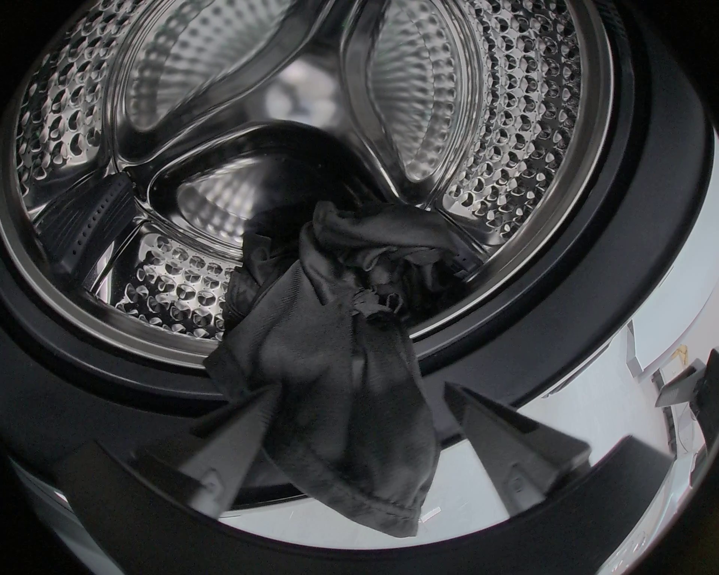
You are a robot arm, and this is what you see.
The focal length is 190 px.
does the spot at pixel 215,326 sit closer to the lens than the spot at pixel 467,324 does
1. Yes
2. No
2
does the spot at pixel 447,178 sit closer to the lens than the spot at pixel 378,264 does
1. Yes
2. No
2
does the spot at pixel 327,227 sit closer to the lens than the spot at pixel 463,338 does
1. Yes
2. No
2
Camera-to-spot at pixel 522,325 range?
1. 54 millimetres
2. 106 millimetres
2
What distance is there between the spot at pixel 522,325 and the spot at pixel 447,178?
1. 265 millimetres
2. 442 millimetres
1
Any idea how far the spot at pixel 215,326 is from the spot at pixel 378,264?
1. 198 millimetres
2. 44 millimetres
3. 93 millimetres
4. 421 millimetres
1
